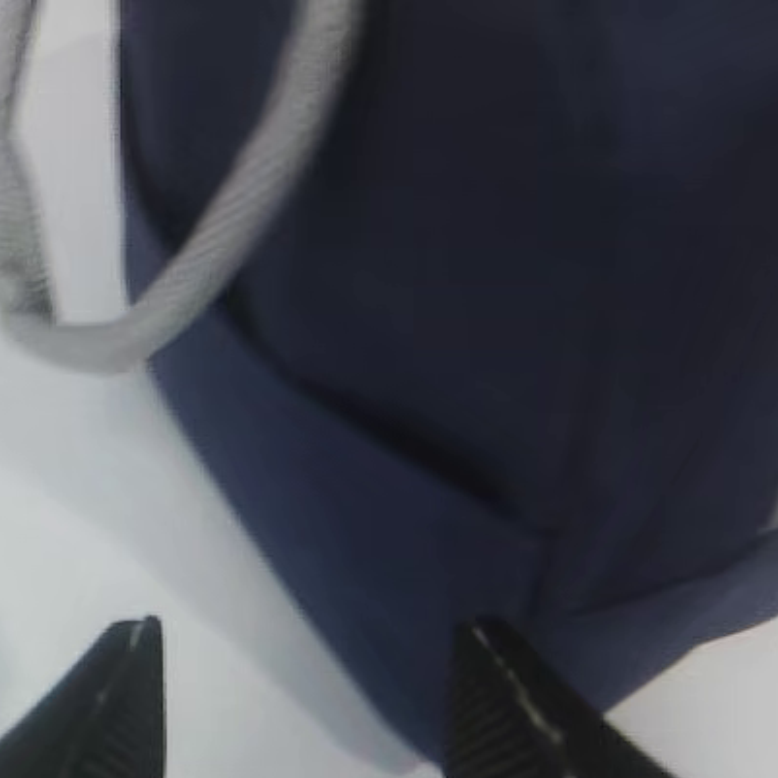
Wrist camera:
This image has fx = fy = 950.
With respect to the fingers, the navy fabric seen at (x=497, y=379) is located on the right.
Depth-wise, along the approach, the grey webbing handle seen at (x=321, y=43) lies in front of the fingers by 5.9 cm.
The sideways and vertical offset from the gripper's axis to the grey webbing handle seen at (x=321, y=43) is 0.2 cm right and 7.6 cm up.
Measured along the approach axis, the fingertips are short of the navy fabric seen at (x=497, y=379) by 4.5 cm.
